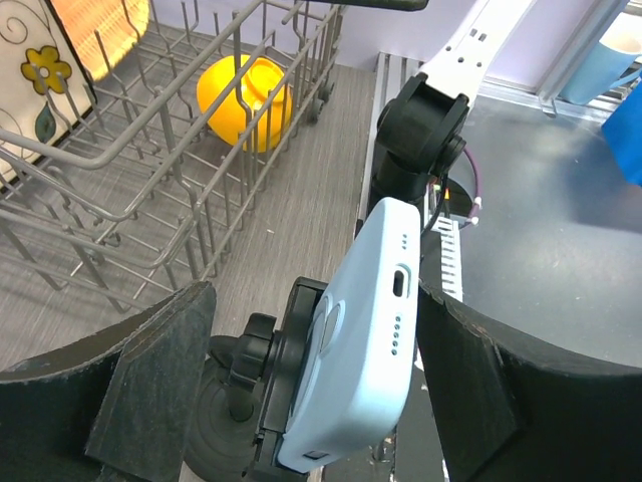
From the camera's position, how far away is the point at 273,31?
0.59 metres

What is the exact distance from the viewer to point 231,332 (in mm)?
378

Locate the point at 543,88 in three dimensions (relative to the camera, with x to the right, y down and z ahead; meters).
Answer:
(0.377, -0.262, 0.663)

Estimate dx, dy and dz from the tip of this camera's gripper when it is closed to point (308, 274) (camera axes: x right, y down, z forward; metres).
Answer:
(-0.011, 0.016, 0.276)

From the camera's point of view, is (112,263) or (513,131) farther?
(513,131)

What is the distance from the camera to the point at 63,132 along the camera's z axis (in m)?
0.41

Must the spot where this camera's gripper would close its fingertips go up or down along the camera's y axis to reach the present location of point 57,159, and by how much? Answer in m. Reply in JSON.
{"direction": "up", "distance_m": 0.053}

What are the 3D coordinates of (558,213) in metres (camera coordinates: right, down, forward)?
(0.320, -0.040, 0.529)

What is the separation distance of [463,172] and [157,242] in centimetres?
40.6

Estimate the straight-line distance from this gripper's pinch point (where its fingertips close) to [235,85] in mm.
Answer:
196

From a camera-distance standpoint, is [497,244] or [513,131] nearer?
[497,244]

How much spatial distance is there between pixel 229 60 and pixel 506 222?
0.39m

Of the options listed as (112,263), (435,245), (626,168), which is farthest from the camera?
(626,168)

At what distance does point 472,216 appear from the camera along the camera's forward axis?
0.50m

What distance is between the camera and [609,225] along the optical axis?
1.745 ft

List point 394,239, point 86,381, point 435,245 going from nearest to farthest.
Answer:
point 86,381 < point 394,239 < point 435,245

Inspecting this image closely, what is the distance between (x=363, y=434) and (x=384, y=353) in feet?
0.07

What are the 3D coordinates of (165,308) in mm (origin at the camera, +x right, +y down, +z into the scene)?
(-45, 19, 112)

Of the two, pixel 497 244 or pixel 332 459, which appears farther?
pixel 497 244

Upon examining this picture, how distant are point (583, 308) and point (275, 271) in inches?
14.04

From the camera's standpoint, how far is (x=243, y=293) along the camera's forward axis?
15.84 inches

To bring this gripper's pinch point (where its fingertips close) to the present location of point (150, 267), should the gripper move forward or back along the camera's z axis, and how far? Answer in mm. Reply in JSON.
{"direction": "forward", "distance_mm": 78}

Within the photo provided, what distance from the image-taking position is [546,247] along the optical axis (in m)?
0.49

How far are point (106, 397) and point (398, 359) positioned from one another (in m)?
0.06

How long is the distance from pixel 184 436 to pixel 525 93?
0.74m

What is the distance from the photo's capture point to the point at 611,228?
0.53 m

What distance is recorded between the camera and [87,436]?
0.219 ft
